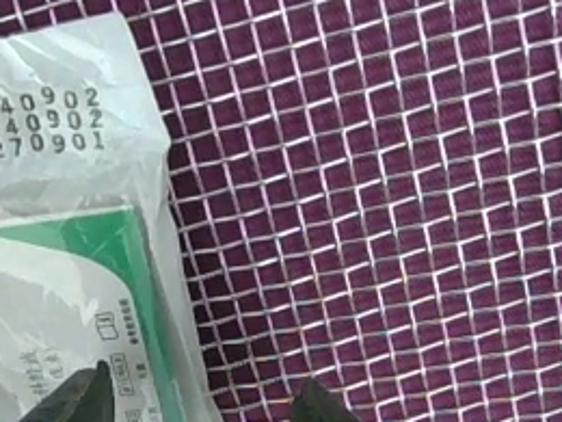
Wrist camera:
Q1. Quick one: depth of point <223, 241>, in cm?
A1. It's roughly 15.1 cm from the lens.

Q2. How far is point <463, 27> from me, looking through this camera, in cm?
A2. Depth: 13.8 cm.

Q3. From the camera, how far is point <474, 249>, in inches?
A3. 6.0 in from the camera.

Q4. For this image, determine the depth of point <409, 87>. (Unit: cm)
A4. Approximately 14.1 cm.

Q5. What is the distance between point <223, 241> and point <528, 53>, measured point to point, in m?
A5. About 0.059 m apart.

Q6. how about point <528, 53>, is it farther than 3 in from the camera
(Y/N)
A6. Y

